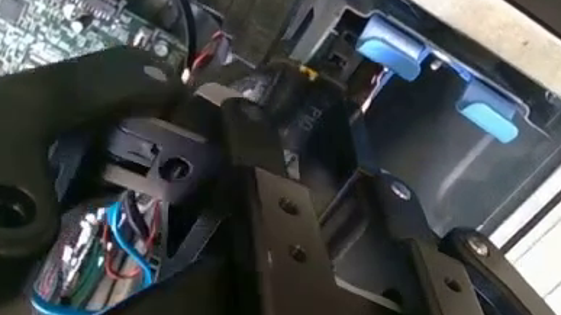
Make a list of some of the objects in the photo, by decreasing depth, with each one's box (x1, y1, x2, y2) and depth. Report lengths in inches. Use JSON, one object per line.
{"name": "blue plastic latch", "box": [457, 80, 519, 144], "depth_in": 5.7}
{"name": "blue plastic latch", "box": [357, 13, 428, 81], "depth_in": 5.4}

